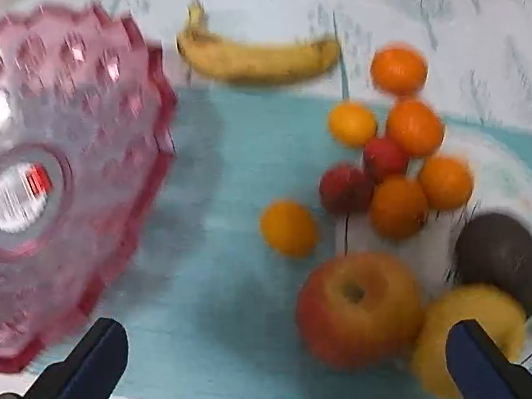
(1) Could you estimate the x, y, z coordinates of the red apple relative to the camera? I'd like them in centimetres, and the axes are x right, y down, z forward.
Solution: 3.7, 4.8, 18.4
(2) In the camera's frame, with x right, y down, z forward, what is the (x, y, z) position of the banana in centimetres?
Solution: -1.9, -11.8, 27.2
